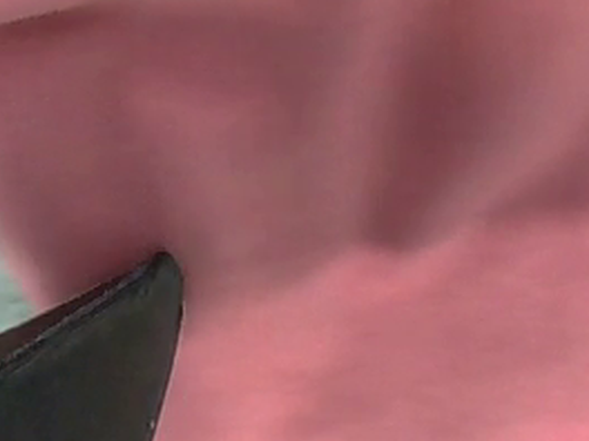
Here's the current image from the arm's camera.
Query: How far is point (92, 16) located from point (34, 148)? Report lengths in centimetres. Return JSON.
Result: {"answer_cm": 2.4}
Query: Distance, point (447, 143) to point (184, 350)? Report lengths in centimetres. Return JSON.
Result: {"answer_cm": 6.2}
Query: In this picture, how far from the camera is point (128, 397)? Report lengths in centimetres. Return JSON.
Result: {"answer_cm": 13.4}
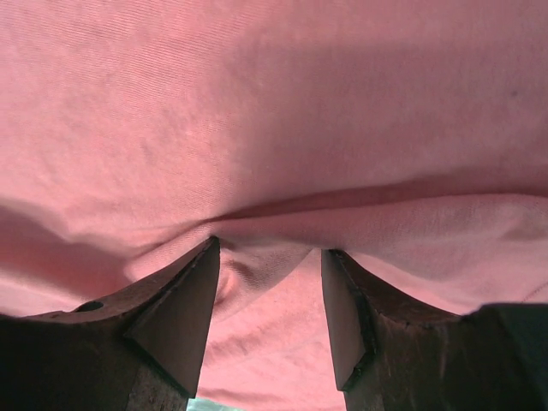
Query: How far is point (334, 104) located from point (62, 282)? Report lengths in centimetres. Return JSON.
Result: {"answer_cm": 15.4}
Query: Distance, point (227, 51) to point (123, 345)? Report lengths in centimetres. Return JSON.
Result: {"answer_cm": 8.1}
Query: In this picture, how far from the camera is point (227, 51)? Report lengths in centimetres. Return JSON.
Result: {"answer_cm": 9.8}
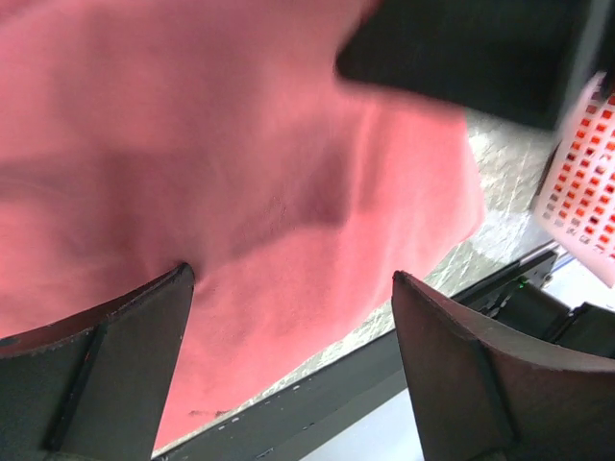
Query: How far is point (99, 447) located from point (178, 445)? Report lengths in centimetres. Return JSON.
Result: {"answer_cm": 20.2}
Query: Distance, point (484, 431) to point (132, 308)? Report lengths in centimetres. Return JSON.
Result: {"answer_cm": 8.7}
Query: In this picture, how far from the camera is point (132, 308)? Report lengths in centimetres. Return JSON.
Result: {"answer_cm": 10.0}
